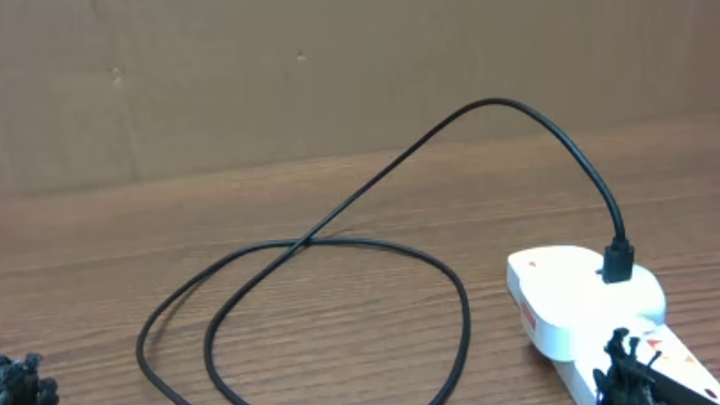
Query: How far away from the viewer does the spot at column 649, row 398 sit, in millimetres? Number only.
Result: 86
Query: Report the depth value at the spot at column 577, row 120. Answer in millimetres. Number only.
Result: 645
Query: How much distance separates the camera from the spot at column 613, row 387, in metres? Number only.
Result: 0.096
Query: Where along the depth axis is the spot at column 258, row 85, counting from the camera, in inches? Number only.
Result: 23.5
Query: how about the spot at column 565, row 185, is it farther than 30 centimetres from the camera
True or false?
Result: True.
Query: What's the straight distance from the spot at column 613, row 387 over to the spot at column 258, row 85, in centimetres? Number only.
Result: 54.4
